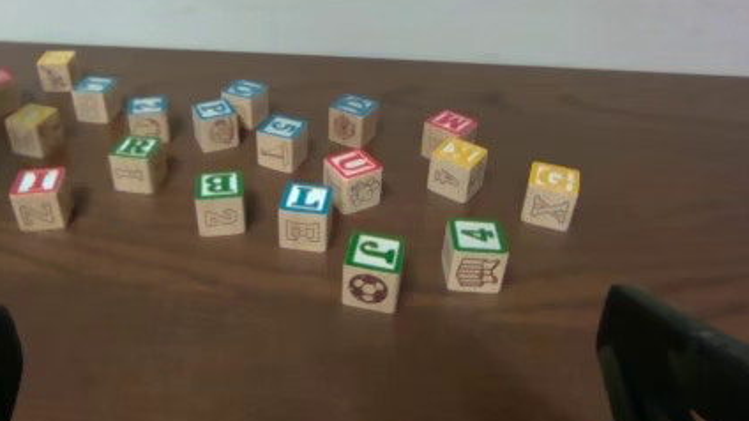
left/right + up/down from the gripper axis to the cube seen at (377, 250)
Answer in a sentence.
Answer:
To line the gripper up with the cube seen at (377, 250) in its own frame, it should move 4.4 cm right and 11.5 cm down.
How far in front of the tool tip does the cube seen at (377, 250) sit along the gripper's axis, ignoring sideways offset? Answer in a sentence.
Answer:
The axial distance from the jaws to the cube seen at (377, 250) is 19.2 cm.
